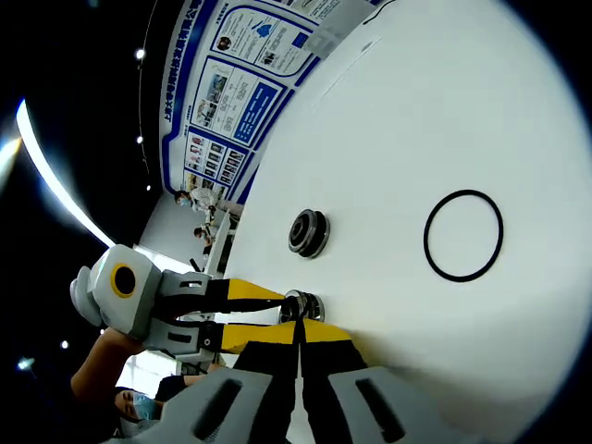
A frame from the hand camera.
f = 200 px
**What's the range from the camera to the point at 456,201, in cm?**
The depth is 7.3 centimeters.

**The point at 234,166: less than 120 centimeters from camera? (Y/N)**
N

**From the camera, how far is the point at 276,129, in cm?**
The depth is 91.9 centimeters.

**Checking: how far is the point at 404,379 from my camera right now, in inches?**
Depth: 2.4 inches.

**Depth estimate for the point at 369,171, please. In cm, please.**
That's 14.6 centimeters.

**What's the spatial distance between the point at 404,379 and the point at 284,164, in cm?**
Around 43.8 centimeters, point to point.

